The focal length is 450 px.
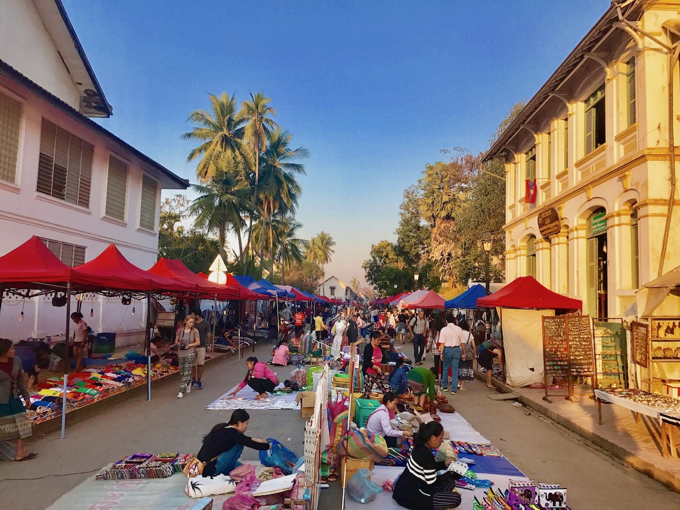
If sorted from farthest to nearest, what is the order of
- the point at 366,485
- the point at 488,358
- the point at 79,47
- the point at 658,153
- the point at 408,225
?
the point at 408,225 > the point at 79,47 > the point at 488,358 > the point at 658,153 > the point at 366,485

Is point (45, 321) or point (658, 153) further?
point (45, 321)

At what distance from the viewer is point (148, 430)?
7824 mm

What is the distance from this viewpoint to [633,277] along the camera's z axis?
10617mm

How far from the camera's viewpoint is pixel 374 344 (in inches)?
442

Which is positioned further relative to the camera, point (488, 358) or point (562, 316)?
point (488, 358)

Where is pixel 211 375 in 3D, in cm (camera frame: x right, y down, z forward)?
(-388, 364, 1369)

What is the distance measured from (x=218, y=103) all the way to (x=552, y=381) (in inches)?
1356

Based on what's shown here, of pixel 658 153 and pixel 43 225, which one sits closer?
pixel 658 153

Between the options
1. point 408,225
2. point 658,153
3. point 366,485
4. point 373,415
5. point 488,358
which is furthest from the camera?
point 408,225

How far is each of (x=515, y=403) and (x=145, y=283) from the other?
30.5 ft

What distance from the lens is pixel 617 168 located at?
10820 millimetres

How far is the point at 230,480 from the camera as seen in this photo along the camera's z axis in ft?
17.6

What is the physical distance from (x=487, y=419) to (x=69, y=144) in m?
15.4

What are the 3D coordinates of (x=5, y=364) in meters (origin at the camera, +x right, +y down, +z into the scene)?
(-4.66, 1.52, 6.30)

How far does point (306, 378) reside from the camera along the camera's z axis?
11.8 m

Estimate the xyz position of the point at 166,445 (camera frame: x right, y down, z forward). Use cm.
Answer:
(-267, 293, 696)

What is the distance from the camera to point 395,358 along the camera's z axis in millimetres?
13984

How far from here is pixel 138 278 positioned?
10.7 metres

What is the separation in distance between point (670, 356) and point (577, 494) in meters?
4.85

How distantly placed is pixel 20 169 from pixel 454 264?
27.3 metres

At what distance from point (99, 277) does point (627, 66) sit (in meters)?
13.2

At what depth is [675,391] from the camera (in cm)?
837
